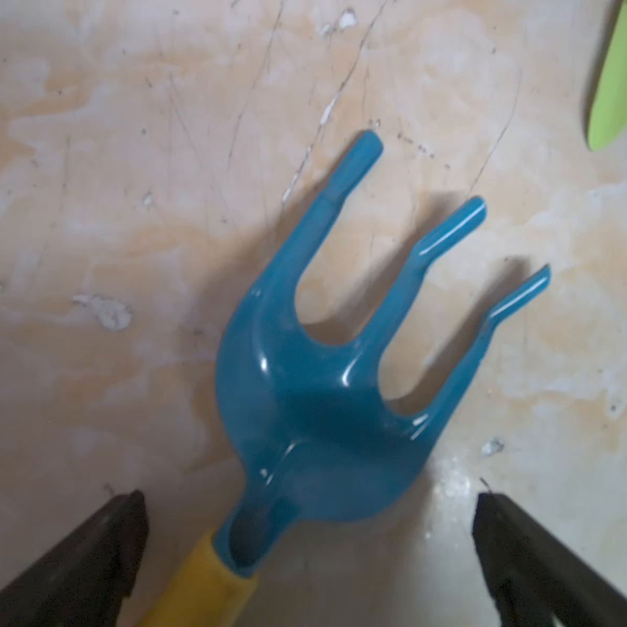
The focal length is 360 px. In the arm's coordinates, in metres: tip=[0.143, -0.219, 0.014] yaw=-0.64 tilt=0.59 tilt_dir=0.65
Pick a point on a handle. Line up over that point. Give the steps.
Handle: pixel (202, 603)
Spot straight below the gripper: (306, 510)
Offset right in the image ≈ -0.026 m
Offset up in the image ≈ -0.015 m
Image right, in the arm's axes = (cos(yaw), sin(yaw)) = (cos(-0.64), sin(-0.64)) = (0.802, -0.597)
Image up, in the arm's axes = (-sin(yaw), cos(yaw)) = (0.597, 0.802)
Move = offset right * image right + offset up * image up = -0.026 * (0.802, -0.597) + (-0.015) * (0.597, 0.802) = (-0.030, 0.003) m
Goal = tip + move = (0.143, -0.219) + (-0.030, 0.003) = (0.113, -0.216) m
Length of the move = sqrt((-0.030)^2 + 0.003^2) = 0.030 m
Lined up before the move (within 0.02 m)? 0.030 >= 0.02, so no
